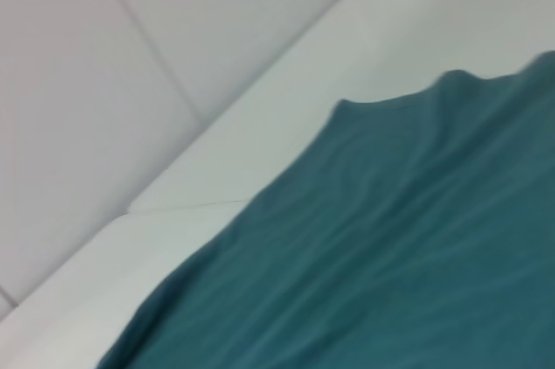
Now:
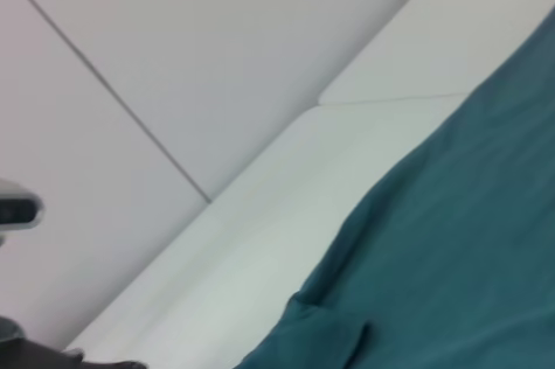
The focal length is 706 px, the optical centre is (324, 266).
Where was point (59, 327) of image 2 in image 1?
out of view
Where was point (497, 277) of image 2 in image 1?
[265, 335]
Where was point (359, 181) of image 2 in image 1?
[158, 275]
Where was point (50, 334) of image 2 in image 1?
out of view
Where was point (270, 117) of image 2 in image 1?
[79, 227]
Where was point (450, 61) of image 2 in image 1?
[240, 175]
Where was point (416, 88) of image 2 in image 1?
[212, 197]
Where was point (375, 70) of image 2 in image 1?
[178, 184]
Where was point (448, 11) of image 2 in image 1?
[240, 136]
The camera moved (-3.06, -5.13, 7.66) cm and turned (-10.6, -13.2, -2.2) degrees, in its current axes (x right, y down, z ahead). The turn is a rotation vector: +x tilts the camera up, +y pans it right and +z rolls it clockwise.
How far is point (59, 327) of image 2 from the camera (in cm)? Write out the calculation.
In image 1: out of view, so can't triangulate
Depth: about 82.4 cm
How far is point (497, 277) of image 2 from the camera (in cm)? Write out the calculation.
In image 1: (265, 335)
Lens distortion: small
With the camera's turn undone = (265, 335) rotated by (10.6, 13.2, 2.2) degrees = (429, 204)
Parallax in y = 204 - 277 = -73 px
Pixels from centre = 204 - 266 = -62 px
Depth = (focal length * move down - pixels from centre * move ahead) / parallax = (706 * (-5.13) - (-62) * 7.66) / (-73) = (-3621.78 - (-474.92)) / (-73) = -3146.86 / (-73) = 43.1 cm
